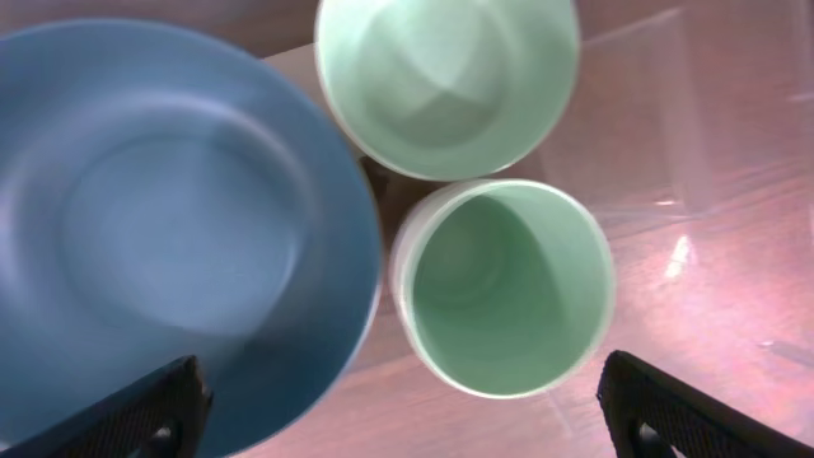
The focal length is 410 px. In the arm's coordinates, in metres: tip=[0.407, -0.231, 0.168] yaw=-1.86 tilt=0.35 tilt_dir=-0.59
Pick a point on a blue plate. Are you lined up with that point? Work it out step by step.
Blue plate: pixel (191, 246)
Going straight down, the gripper lands at: (382, 271)
Offset right in the picture: about -0.105 m
Offset up in the picture: about 0.007 m
Picture right, in the arm's axes = (cos(yaw), sin(yaw)) = (cos(-1.86), sin(-1.86)) = (-0.285, -0.958)
Picture up, in the arm's axes = (-sin(yaw), cos(yaw)) = (0.958, -0.285)
Move = offset right * picture right + offset up * picture up = -0.105 * (-0.285, -0.958) + 0.007 * (0.958, -0.285) = (0.037, 0.099) m
New position = tip + move = (0.407, -0.231) + (0.037, 0.099) = (0.444, -0.132) m
Length of the move = sqrt(0.037^2 + 0.099^2) = 0.106 m
Lined up (within 0.02 m)? 0.106 >= 0.02, so no
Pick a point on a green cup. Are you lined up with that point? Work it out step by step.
Green cup: pixel (448, 71)
Going straight down, the gripper lands at: (382, 271)
Offset right in the picture: about 0.040 m
Offset up in the picture: about 0.108 m
Picture right, in the arm's axes = (cos(yaw), sin(yaw)) = (cos(-1.86), sin(-1.86)) = (-0.285, -0.958)
Picture up, in the arm's axes = (-sin(yaw), cos(yaw)) = (0.958, -0.285)
Move = offset right * picture right + offset up * picture up = 0.040 * (-0.285, -0.958) + 0.108 * (0.958, -0.285) = (0.092, -0.069) m
New position = tip + move = (0.407, -0.231) + (0.092, -0.069) = (0.499, -0.300) m
Length of the move = sqrt(0.092^2 + (-0.069)^2) = 0.115 m
Lined up (within 0.02 m)? 0.115 >= 0.02, so no
